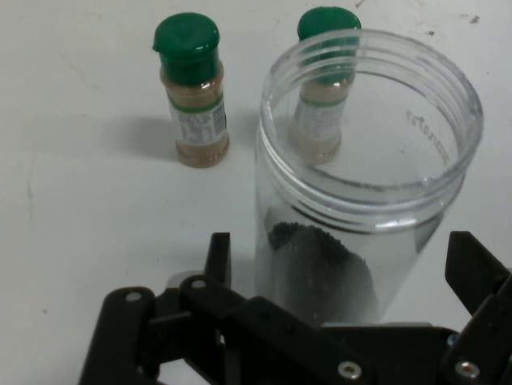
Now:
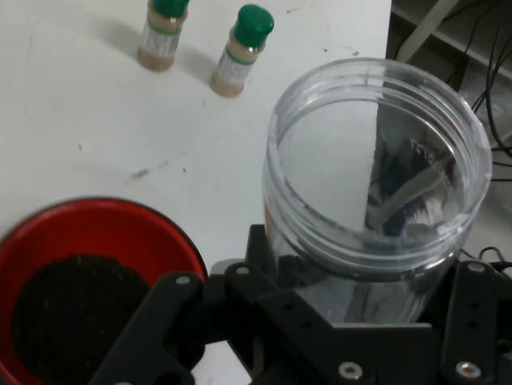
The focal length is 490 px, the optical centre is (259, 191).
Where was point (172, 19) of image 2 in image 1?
[204, 85]
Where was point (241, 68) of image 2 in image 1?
[331, 112]
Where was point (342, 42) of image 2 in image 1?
[449, 13]
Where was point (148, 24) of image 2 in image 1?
[173, 106]
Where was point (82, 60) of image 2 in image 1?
[107, 192]
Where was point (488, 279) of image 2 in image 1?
on the gripper
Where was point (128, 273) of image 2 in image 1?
out of view
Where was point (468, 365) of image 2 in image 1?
on the gripper
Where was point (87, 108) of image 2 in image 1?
[132, 263]
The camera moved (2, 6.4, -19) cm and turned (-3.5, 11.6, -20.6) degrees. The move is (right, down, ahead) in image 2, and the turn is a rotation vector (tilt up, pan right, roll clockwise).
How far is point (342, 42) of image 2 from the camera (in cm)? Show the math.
Match in image 1: (449, 13)
Lens distortion: small
Without the rotation = (449, 13) rotated by (3.5, -11.6, 20.6) degrees = (398, 50)
Parallax in x = 398 - 342 = 56 px
Pixels from centre = 398 - 259 = 139 px
Depth = (focal length * move right - pixels from centre * move ahead) / parallax = (490 * 2 - 139 * (-19)) / 56 = (980 - (-2641)) / 56 = 3621 / 56 = 64.7 cm
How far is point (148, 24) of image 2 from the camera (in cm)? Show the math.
Match in image 1: (173, 106)
Lens distortion: small
Without the rotation = (173, 106) rotated by (3.5, -11.6, 20.6) degrees = (110, 25)
Parallax in x = 110 - 148 = -38 px
Pixels from centre = 110 - 259 = -149 px
Depth = (focal length * move right - pixels from centre * move ahead) / parallax = (490 * 2 - (-149) * (-19)) / (-38) = (980 - 2831) / (-38) = -1851 / (-38) = 48.7 cm
